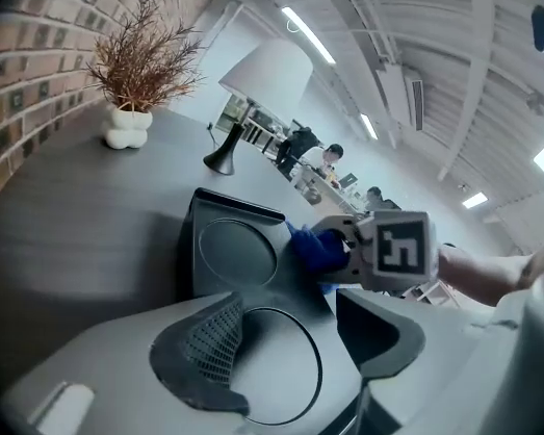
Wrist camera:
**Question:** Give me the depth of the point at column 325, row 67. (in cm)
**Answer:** About 233.8 cm.

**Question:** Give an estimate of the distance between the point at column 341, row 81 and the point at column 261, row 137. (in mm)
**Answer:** About 2275 mm.

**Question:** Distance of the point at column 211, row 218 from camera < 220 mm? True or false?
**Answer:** True.

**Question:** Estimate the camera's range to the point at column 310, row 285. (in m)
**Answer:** About 0.163 m.

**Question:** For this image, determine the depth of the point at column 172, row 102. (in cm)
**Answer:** About 230.2 cm.

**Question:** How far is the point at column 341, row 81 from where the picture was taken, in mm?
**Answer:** About 2607 mm.

